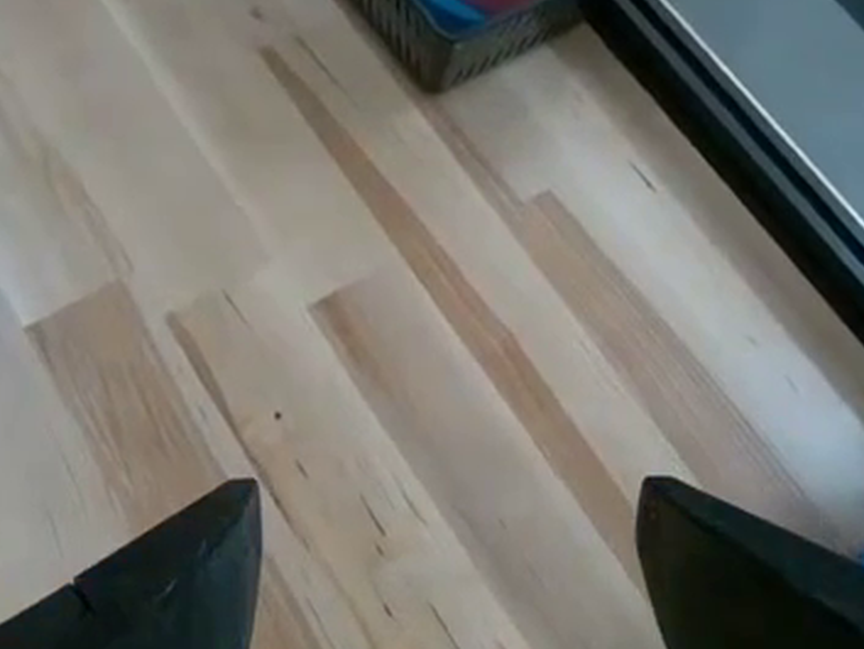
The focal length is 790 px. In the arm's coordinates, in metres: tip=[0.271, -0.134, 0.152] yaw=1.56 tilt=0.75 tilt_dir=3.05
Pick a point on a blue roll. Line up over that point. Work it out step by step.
Blue roll: at (456, 15)
Where the gripper would land: (381, 618)
Offset right in the image ≈ 0.027 m
Offset up in the image ≈ 0.231 m
Image right, in the arm's axes = (cos(yaw), sin(yaw)) = (cos(1.56), sin(1.56)) = (0.011, 1.000)
Image up, in the arm's axes = (-sin(yaw), cos(yaw)) = (-1.000, 0.011)
Move = offset right * image right + offset up * image up = 0.027 * (0.011, 1.000) + 0.231 * (-1.000, 0.011) = (-0.231, 0.030) m
Target = tip + move = (0.271, -0.134) + (-0.231, 0.030) = (0.040, -0.104) m
Length of the move = sqrt((-0.231)^2 + 0.030^2) = 0.233 m
Lined up before the move (within 0.02 m)? 0.233 >= 0.02, so no
